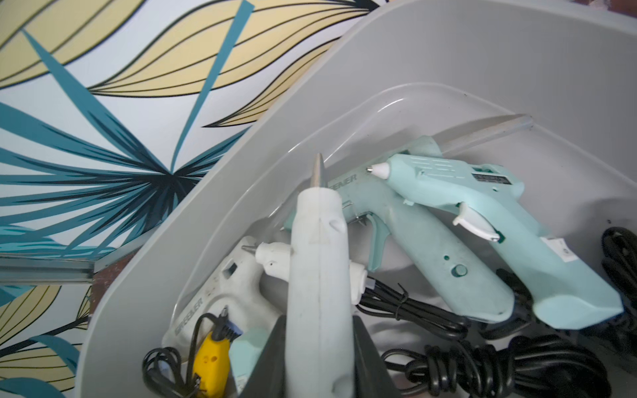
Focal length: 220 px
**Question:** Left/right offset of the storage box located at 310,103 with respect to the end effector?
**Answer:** left by 0.7 centimetres

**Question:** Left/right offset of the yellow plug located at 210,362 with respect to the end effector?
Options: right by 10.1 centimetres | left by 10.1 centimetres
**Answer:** left by 10.1 centimetres

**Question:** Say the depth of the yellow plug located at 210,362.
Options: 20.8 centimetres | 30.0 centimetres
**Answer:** 20.8 centimetres

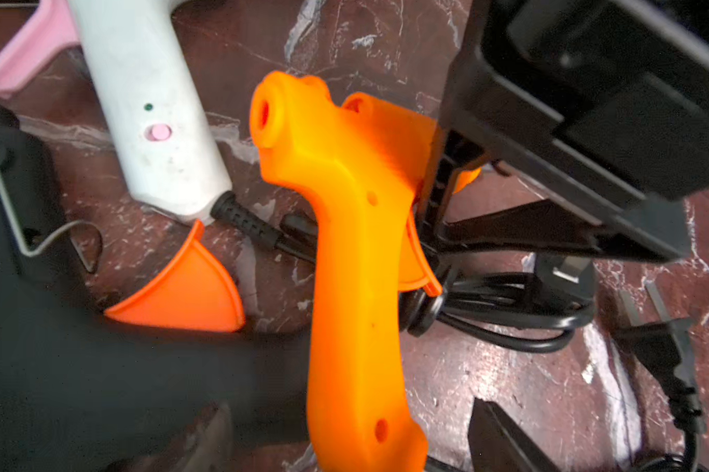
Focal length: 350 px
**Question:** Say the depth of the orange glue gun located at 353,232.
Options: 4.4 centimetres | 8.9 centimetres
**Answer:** 8.9 centimetres

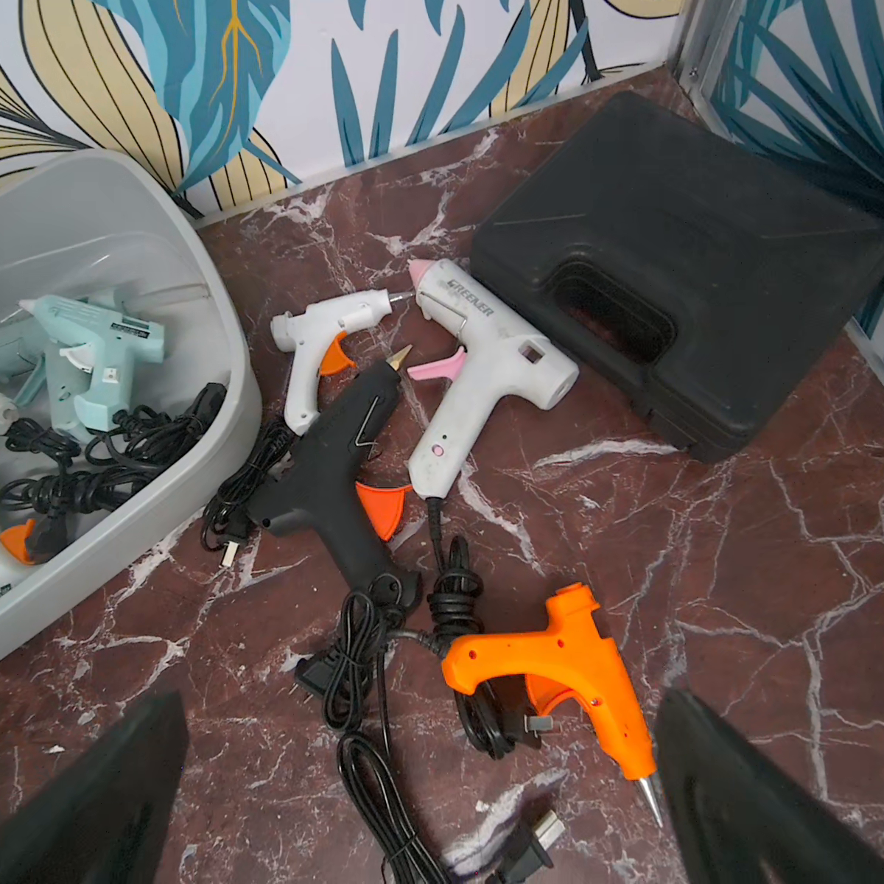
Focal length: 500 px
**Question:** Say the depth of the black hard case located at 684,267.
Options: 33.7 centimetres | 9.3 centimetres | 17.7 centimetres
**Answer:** 33.7 centimetres

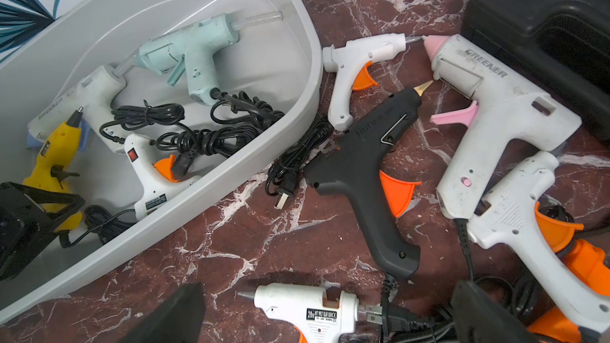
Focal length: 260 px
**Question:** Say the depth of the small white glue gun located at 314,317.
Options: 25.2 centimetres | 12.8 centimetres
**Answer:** 25.2 centimetres

